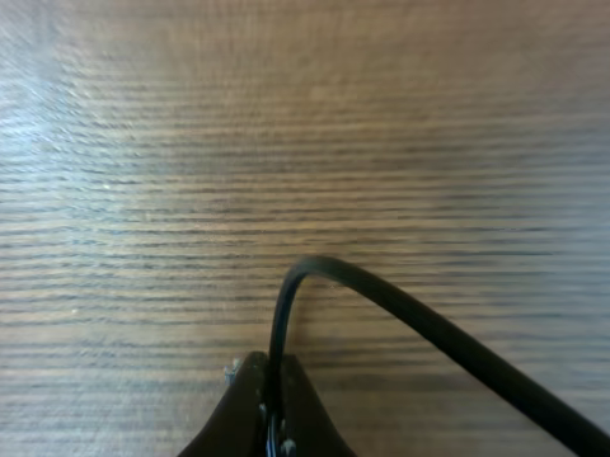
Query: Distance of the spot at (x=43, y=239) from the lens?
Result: Looks like 9.9 cm.
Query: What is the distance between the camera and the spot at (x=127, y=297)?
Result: The spot at (x=127, y=297) sits about 10.2 cm away.
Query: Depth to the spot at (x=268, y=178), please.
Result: Looks like 10.0 cm.
